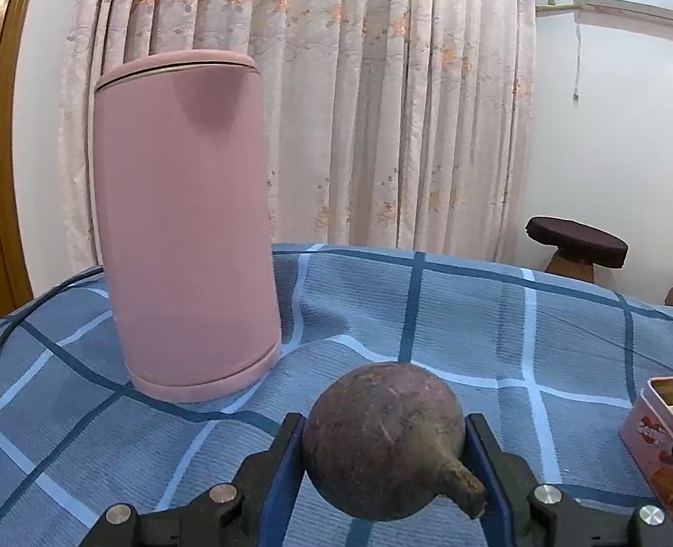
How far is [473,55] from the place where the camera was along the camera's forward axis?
5.132 feet

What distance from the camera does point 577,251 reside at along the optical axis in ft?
5.555

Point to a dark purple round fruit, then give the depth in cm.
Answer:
[384,442], 8.4 cm

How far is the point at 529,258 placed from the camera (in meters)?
2.400

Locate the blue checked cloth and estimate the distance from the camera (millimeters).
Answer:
(499, 334), 291 millimeters

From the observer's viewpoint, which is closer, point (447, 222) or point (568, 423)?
point (568, 423)

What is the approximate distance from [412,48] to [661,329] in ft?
4.612

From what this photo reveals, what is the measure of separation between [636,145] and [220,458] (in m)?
2.661

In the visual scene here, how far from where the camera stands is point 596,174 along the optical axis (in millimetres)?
1961

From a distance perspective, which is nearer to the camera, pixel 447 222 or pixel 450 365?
pixel 450 365

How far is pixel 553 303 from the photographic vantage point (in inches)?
11.38

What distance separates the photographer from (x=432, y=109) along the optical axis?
4.803 ft

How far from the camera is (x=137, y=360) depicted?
238 millimetres

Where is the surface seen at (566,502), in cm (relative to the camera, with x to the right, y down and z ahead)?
(5.0, 4.9, 5.8)

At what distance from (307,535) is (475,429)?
111 millimetres

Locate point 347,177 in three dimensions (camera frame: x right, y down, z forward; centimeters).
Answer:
(3.2, -34.3, 129.3)

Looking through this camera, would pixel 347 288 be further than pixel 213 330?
Yes

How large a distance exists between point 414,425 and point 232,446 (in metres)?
0.139

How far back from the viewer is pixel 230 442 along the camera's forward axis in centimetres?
18.7
